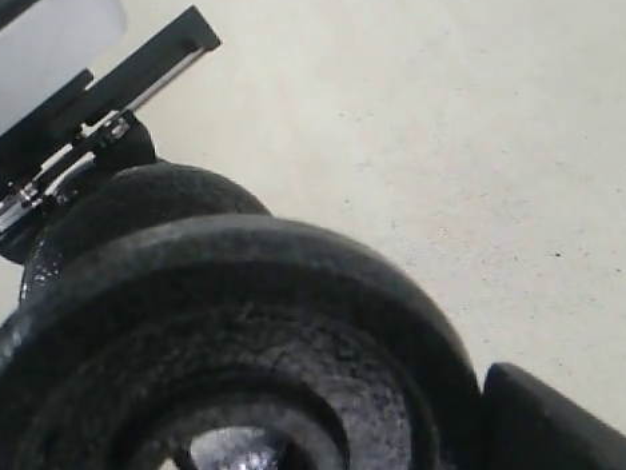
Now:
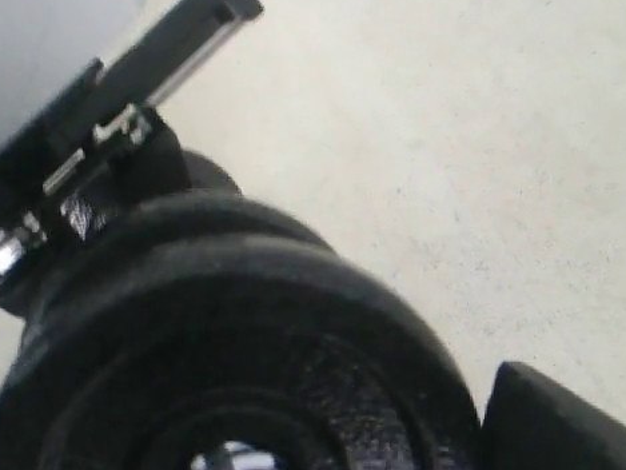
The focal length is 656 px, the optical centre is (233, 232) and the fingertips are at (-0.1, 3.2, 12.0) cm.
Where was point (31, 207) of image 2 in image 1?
[30, 179]
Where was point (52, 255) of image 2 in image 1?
[45, 215]
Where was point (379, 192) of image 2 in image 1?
[330, 202]
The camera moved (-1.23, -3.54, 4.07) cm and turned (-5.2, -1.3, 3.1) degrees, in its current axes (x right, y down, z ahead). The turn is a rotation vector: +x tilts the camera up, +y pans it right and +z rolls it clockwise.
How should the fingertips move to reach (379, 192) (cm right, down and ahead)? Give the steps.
Same point in image 1: (330, 202)
Lens distortion: small
With the camera's turn undone = (330, 202) rotated by (5.2, 1.3, -3.1) degrees = (343, 136)
Shift in y = 136 - 192 = -56 px
Pixels from centre = 136 - 232 = -96 px
Depth = (focal length * move down - pixels from centre * move ahead) / shift = (656 * (-3.54) - (-96) * 4.07) / (-56) = (-2322.24 - (-390.72)) / (-56) = -1931.52 / (-56) = 34.5 cm
Right of the camera = (x - centre x) * depth / focal length = (379 - 233) * 34.5 / 656 = 7.7 cm
Down from the camera = (y - centre y) * depth / focal length = (192 - 232) * 34.5 / 656 = -2.1 cm
Offset = (right, down, depth) - fingertips = (7.7, -2.1, 34.5) - (-0.1, 3.2, 12.0) = (7.8, -5.3, 22.5) cm
Between the fingers? no
